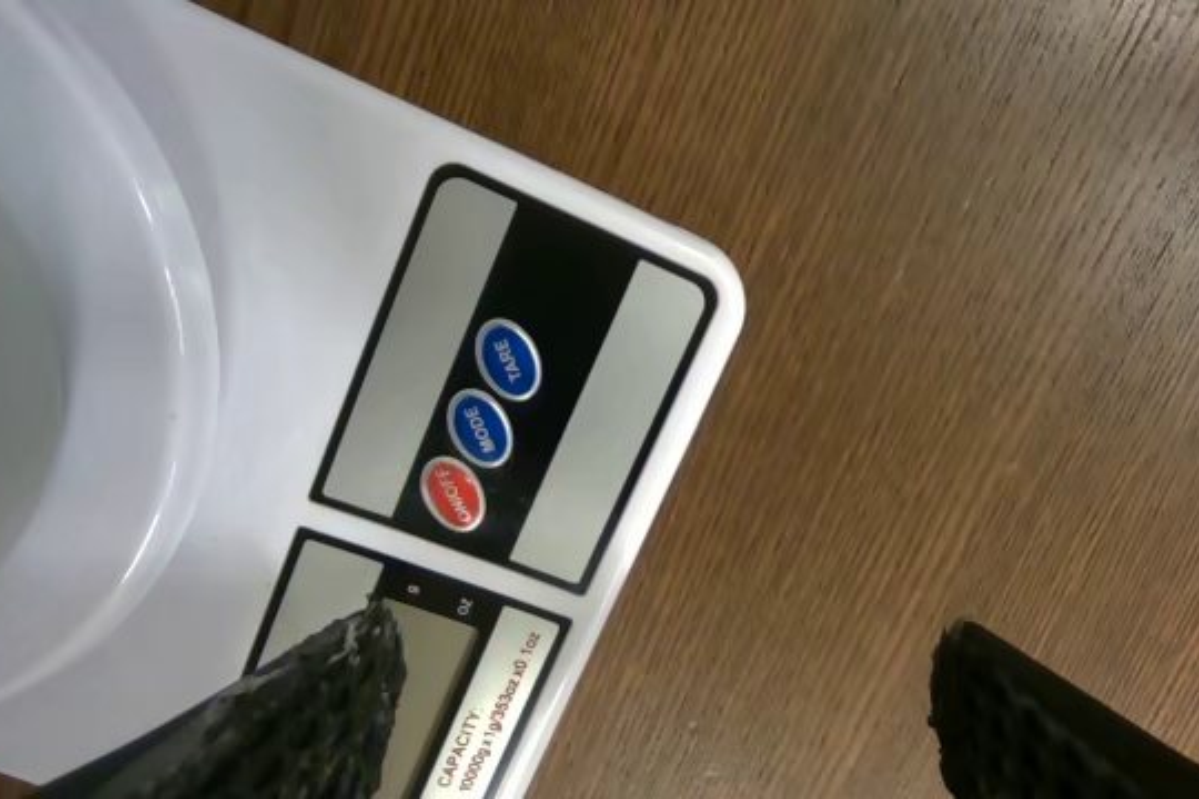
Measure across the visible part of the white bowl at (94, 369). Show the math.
Real size ~ 9.9 cm
Edge pixels: (93, 56), (93, 644)
Size in pixels = 644 - 56 = 588 px
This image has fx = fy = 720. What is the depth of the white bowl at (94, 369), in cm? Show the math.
Distance from the camera = focal length * real size / size in pixels = 720 * 9.9 / 588 = 12.1 cm
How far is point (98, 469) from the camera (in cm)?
11.7
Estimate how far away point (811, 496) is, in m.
0.160
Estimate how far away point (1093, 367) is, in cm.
15.6
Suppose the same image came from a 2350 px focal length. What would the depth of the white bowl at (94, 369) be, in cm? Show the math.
Distance from the camera = focal length * real size / size in pixels = 2350 * 9.9 / 588 = 39.6 cm
